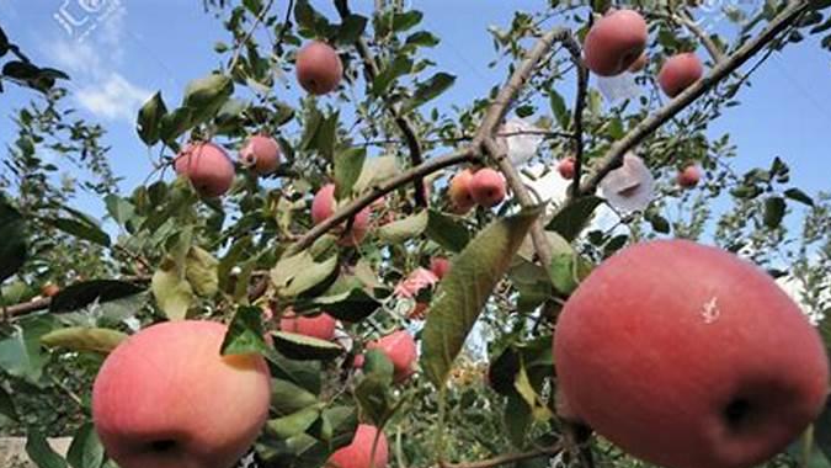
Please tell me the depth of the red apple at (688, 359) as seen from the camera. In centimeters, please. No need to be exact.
roughly 35 centimeters
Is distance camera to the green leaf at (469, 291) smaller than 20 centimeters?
no
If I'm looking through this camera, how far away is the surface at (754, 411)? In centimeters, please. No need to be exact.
roughly 36 centimeters
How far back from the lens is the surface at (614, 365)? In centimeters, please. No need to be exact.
roughly 35 centimeters
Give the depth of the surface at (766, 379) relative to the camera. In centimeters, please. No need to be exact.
roughly 35 centimeters
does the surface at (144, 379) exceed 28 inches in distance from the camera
no
